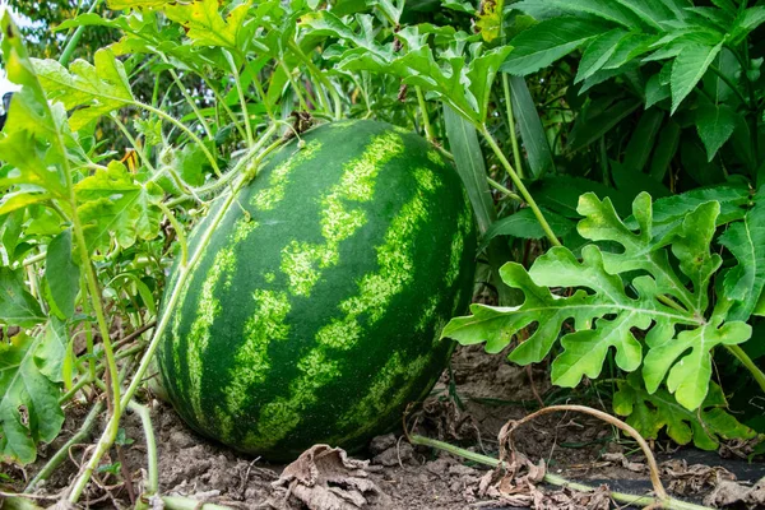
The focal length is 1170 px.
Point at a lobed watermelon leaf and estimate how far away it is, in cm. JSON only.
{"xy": [619, 302], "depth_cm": 94.7}
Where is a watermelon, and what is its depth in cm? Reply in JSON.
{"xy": [321, 293], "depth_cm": 99.0}
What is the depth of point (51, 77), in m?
0.993
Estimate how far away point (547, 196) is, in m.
1.126
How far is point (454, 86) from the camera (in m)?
0.989
